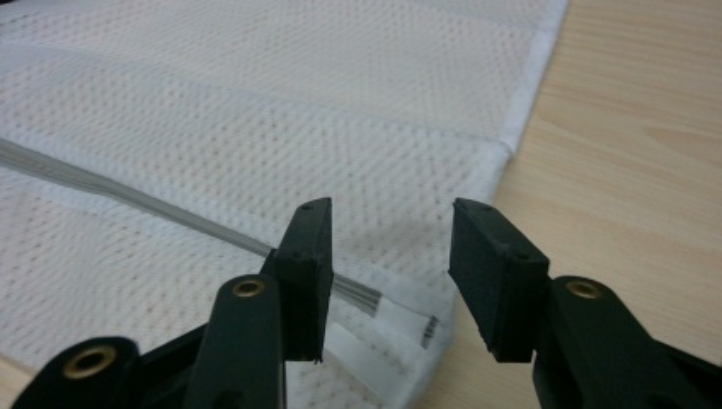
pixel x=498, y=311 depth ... 7 cm.
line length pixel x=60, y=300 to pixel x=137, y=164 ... 8 cm.
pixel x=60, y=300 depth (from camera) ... 17 cm.
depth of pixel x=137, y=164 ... 21 cm.
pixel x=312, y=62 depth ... 24 cm.
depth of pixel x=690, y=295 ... 16 cm.
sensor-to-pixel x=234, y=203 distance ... 19 cm.
